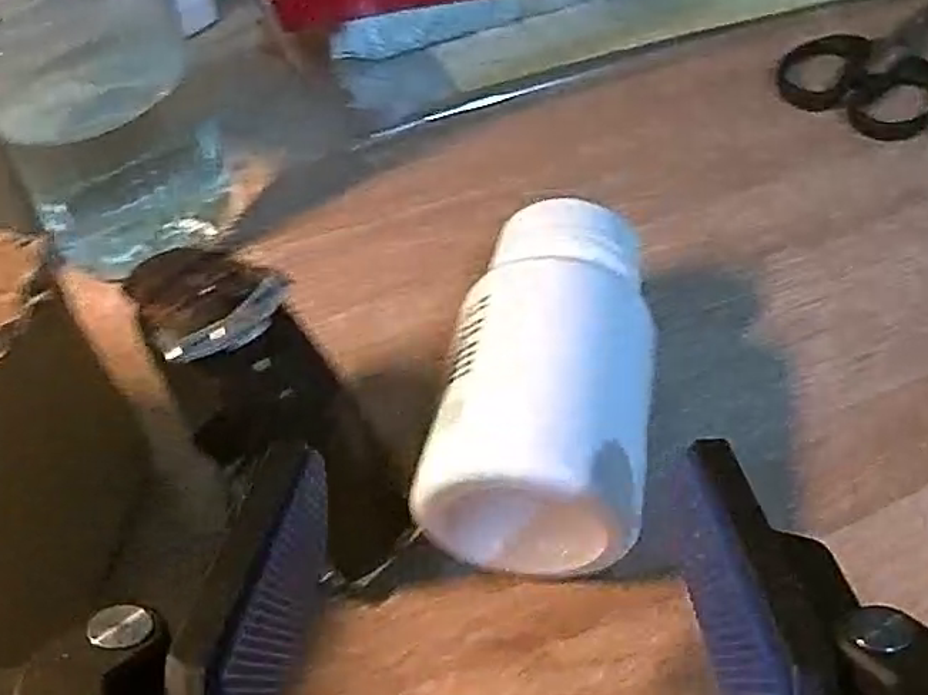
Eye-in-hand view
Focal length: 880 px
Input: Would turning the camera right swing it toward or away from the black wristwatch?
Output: Away from
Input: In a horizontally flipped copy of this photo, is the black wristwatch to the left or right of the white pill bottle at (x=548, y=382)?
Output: Right
